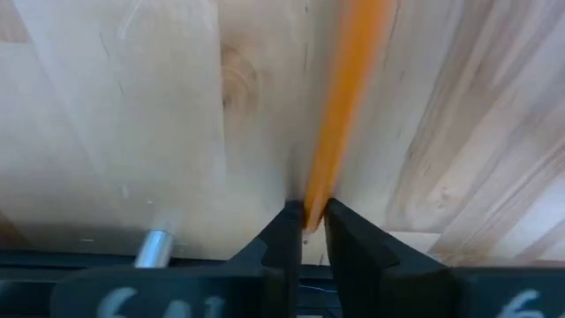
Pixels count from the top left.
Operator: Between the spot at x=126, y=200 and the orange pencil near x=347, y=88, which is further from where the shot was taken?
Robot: spot at x=126, y=200
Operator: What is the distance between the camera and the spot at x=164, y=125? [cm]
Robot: 7.5
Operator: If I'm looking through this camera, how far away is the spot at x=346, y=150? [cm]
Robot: 8.0
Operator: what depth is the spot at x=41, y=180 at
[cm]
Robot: 8.8
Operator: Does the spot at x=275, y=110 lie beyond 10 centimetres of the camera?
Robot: no
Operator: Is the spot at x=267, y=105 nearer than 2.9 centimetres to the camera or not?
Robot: no
